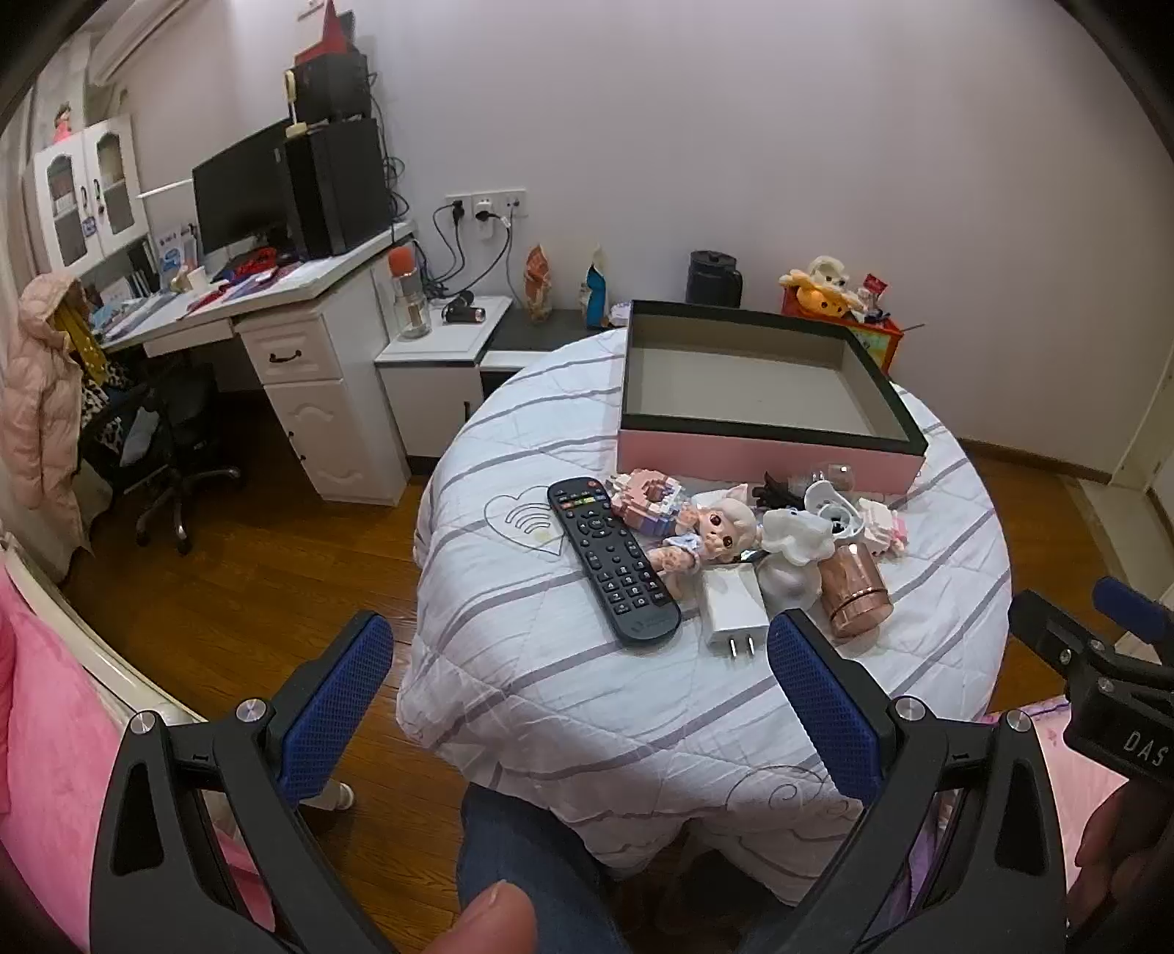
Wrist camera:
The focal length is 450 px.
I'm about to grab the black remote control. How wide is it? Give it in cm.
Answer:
Something like 4.1 centimetres.
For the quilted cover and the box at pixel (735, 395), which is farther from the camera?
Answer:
The box sits farther back.
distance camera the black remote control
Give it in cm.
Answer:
That's 27.1 centimetres.
